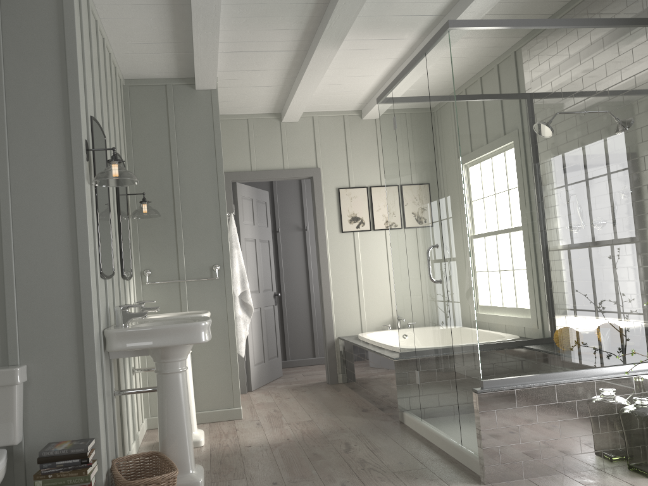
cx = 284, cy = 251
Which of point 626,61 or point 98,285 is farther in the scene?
point 626,61

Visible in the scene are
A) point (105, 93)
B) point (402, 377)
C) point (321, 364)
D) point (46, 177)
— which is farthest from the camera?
point (321, 364)

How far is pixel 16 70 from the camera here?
269 centimetres

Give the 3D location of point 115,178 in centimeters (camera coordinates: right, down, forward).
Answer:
(-82, -36, 272)

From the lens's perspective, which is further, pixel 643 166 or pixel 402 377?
pixel 402 377

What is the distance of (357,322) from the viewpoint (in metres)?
5.70

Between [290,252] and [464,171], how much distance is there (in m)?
4.20

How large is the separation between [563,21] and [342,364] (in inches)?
143

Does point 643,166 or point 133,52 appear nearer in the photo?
point 643,166

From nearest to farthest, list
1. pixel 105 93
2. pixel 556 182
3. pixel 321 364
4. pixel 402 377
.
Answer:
pixel 556 182 < pixel 105 93 < pixel 402 377 < pixel 321 364

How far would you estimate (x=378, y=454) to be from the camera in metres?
3.34

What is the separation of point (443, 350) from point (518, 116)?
1.36 m

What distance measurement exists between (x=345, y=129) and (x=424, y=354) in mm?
2965

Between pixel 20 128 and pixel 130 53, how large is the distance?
1.58m

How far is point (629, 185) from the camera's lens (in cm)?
301

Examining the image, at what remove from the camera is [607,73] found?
9.95ft

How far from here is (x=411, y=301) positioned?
3732mm

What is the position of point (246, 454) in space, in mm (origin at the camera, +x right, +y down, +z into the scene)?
(-244, 1282, 3535)

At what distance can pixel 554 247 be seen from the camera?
2.92 metres

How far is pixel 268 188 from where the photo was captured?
6.98 m

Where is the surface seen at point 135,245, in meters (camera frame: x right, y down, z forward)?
(-1.18, -0.05, 4.43)

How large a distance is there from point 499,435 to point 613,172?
1526 millimetres

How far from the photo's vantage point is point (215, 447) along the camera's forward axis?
375 centimetres
